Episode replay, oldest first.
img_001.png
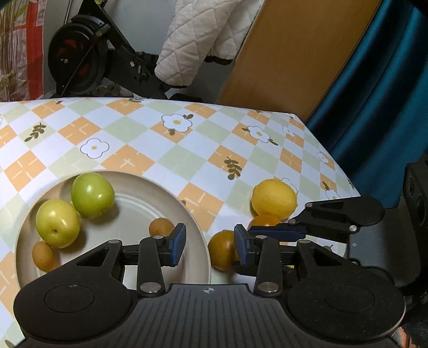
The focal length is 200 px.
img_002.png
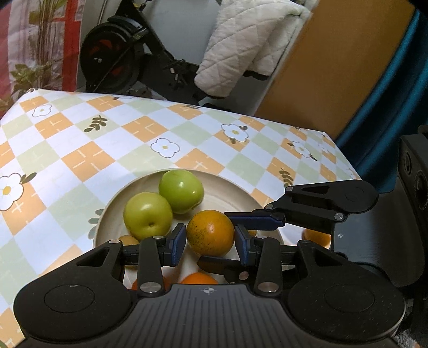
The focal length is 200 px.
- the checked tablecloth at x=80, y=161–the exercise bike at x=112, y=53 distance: 1.054 m
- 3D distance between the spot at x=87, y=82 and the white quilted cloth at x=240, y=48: 1.064 m
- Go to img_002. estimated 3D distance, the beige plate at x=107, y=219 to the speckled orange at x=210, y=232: 0.096 m
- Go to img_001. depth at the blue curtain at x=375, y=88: 0.428 m
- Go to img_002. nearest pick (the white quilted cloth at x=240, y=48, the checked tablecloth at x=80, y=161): the checked tablecloth
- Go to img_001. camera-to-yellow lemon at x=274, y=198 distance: 0.244 m
